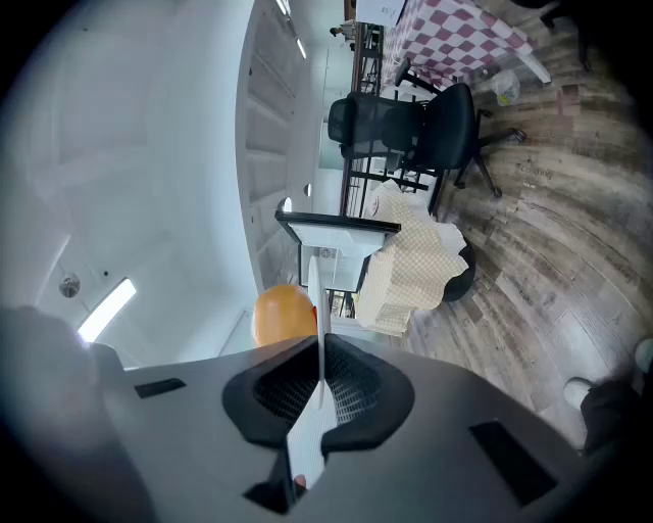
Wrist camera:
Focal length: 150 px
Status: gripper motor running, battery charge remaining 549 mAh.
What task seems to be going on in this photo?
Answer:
A gripper seems to be holding a thin, white, sheet-like object.
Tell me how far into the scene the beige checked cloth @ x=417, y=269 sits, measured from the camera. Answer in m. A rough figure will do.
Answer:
about 0.6 m
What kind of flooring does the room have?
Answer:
Wood-look planks
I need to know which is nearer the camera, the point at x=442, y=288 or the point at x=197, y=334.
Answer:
the point at x=442, y=288
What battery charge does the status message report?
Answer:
The remaining battery charge is 549 mAh.
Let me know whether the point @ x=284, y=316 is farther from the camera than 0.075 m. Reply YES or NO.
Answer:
YES
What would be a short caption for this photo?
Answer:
Sideways fisheye view of an office
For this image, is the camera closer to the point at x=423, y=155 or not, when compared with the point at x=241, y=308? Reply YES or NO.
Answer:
YES
